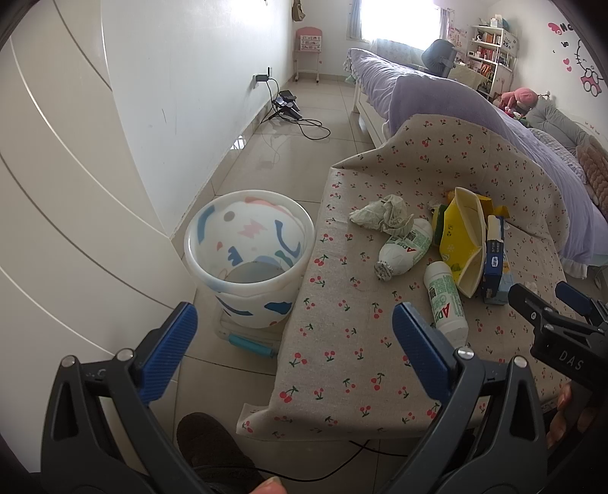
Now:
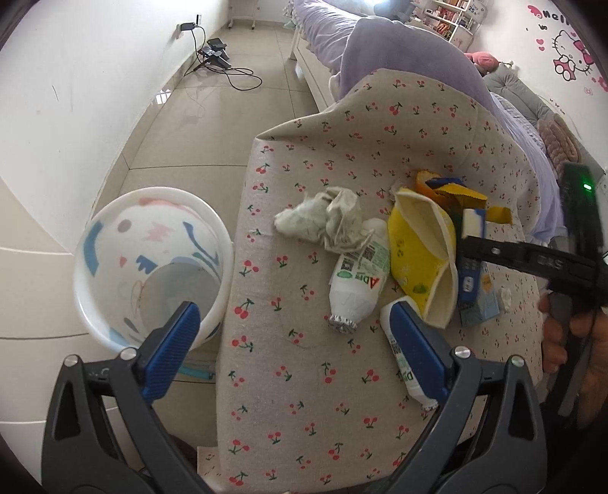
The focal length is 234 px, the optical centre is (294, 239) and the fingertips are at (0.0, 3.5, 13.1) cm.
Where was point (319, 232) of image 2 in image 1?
[380, 222]
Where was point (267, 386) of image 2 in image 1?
[330, 312]
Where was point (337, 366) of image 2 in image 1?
[383, 307]
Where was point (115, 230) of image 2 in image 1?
[222, 217]
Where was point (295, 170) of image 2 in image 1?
[359, 187]
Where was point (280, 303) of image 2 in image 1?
[346, 260]
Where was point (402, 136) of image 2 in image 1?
[433, 163]
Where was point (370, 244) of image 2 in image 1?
[412, 231]
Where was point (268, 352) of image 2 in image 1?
[335, 289]
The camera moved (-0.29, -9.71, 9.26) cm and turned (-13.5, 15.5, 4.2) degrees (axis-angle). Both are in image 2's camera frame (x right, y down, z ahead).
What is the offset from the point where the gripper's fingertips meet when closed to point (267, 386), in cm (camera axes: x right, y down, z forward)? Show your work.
Match in image 1: (330, 312)
Lens distortion: too large to triangulate
Estimated depth ~ 15.8 cm
Right of the camera ~ -2.1 cm
Down from the camera ~ 11.7 cm
From the fingertips = (right, down, depth) - fingertips = (-2.1, 11.7, 15.8) - (0.0, 3.5, 13.1) = (-2.1, 8.2, 2.7) cm
Would the fingertips close on that exact spot? no
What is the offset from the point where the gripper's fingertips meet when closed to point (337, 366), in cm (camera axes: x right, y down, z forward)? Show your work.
Match in image 1: (383, 307)
Lens distortion: too large to triangulate
Estimated depth ~ 17.6 cm
Right of the camera ~ 3.7 cm
Down from the camera ~ 10.9 cm
From the fingertips = (right, down, depth) - fingertips = (3.7, 10.9, 17.6) - (0.0, 3.5, 13.1) = (3.7, 7.4, 4.5) cm
Would the fingertips close on that exact spot? no
